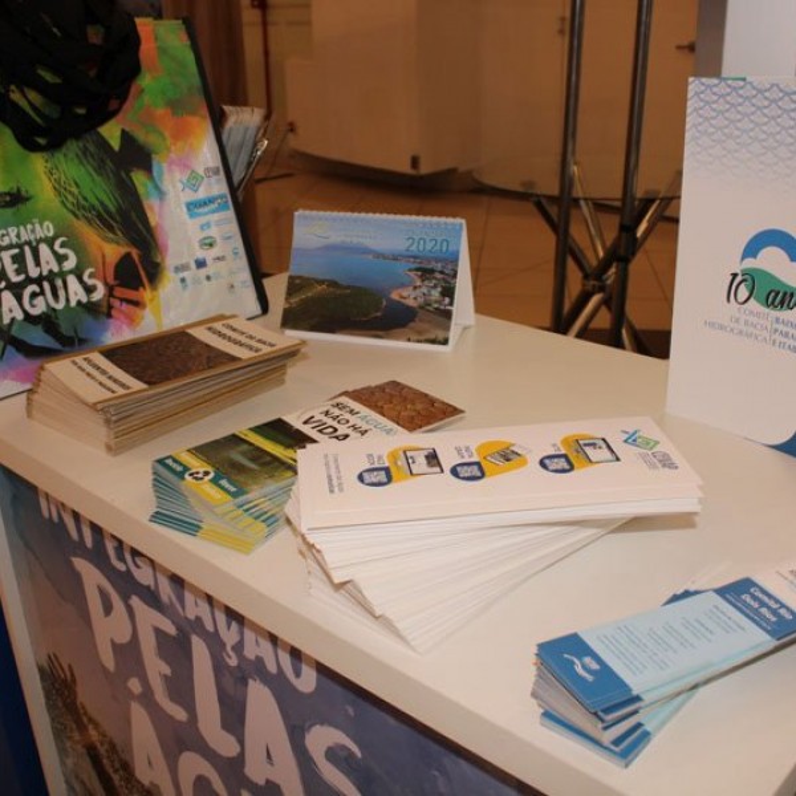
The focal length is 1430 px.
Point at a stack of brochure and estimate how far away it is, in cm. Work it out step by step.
Pixel: (470, 514)
Edges: (303, 549), (685, 466)
Size in pixels = √((685 - 303)² + (549 - 466)²) = 391 px
Actual size ≈ 29.0 cm
Depth = focal length × actual size / size in pixels = 1430 × 29.0 / 391 = 106.1 cm
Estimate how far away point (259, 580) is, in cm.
108.2
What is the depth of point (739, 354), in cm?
123.1
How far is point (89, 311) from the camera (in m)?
1.382
